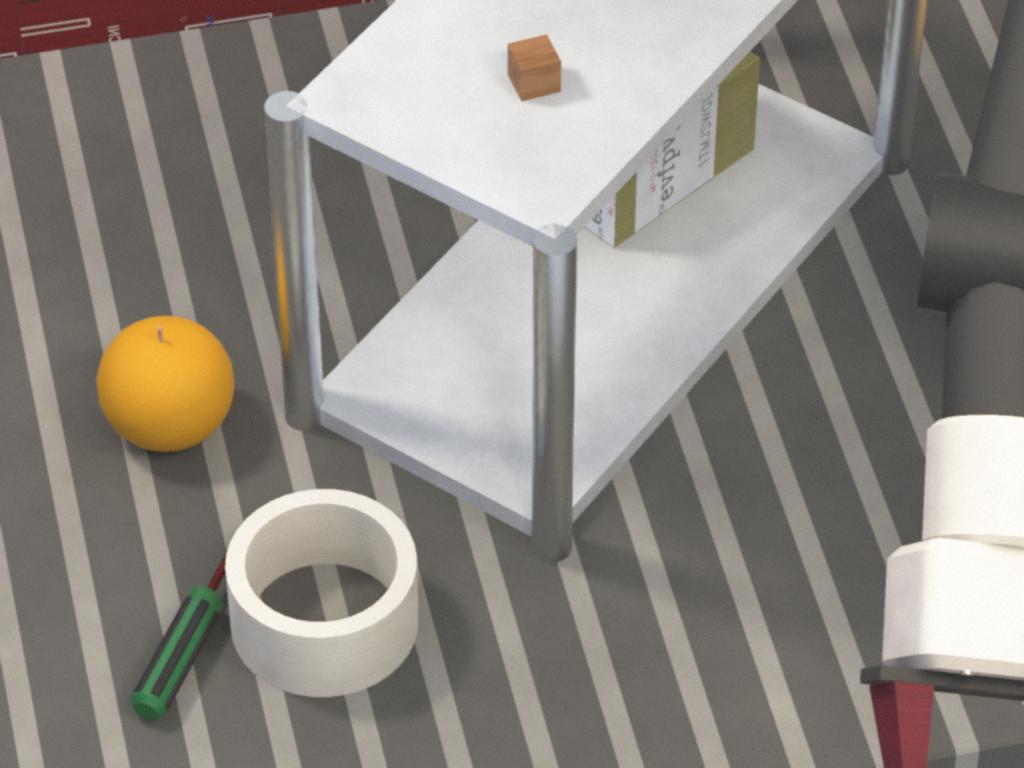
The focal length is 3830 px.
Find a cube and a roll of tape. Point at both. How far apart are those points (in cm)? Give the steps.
Cube: pixel (534, 67), depth ~ 184.4 cm
Roll of tape: pixel (315, 541), depth ~ 194.4 cm
Gap in the image plane ~ 25.8 cm
Depth gap = 194.4 - 184.4 = 10.0 cm
Straight-line distance = sqrt(gap in the image plane**2 + depth gap**2) = sqrt(25.8**2 + 10.0**2) = 27.7 cm
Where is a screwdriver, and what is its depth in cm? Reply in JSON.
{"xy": [178, 649], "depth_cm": 189.7}
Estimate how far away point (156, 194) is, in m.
2.135
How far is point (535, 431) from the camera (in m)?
1.890
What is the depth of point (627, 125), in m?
1.847
